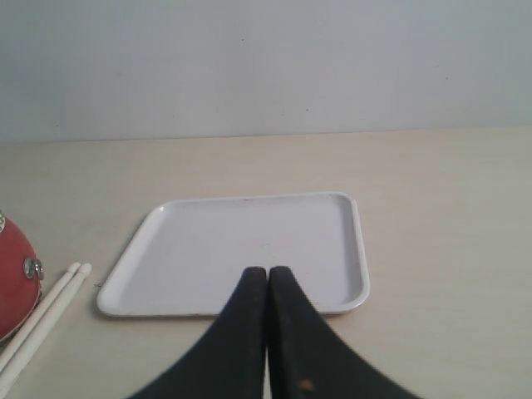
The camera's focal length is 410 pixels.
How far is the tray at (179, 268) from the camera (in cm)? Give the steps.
Physical size ≈ 26.1 cm
Opposite edges: (121, 256), (363, 252)
Size in pixels = √((363 − 121)² + (256 − 252)²) = 242 px
Distance = focal length × physical size ÷ size in pixels = 410 × 26.1 ÷ 242 = 44.2 cm
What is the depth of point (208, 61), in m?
0.676
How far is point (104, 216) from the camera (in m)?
0.556
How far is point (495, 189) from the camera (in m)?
0.489
